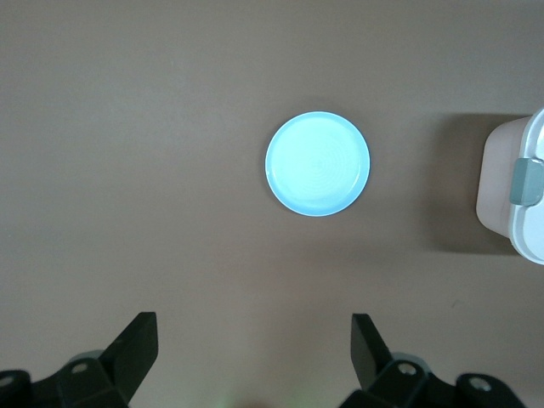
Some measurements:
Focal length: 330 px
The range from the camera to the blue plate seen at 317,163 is 59.9 centimetres.
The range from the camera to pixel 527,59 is 56.6 centimetres.
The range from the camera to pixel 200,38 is 57.5 centimetres.
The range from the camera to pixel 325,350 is 66.1 centimetres.
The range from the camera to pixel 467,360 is 65.8 centimetres.
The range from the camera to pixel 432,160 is 59.8 centimetres.
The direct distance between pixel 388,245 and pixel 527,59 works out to 40.0 centimetres.
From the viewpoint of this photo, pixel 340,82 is 58.1 centimetres away.
